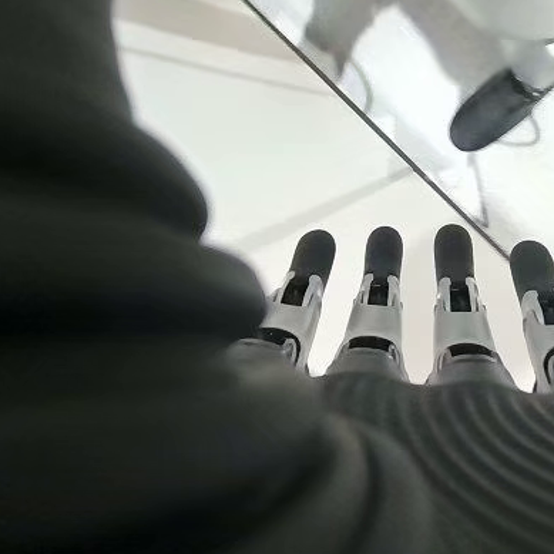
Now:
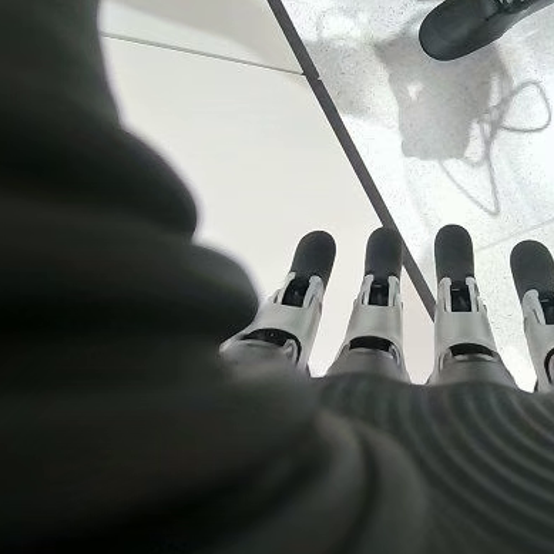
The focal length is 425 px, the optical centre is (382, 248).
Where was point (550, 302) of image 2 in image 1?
on the gripper
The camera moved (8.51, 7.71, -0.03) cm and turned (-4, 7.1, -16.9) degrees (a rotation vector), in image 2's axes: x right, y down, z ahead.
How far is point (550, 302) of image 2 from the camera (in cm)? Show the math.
In image 1: it moves with the camera, so can't triangulate
Depth by eye ~ 10.7 cm
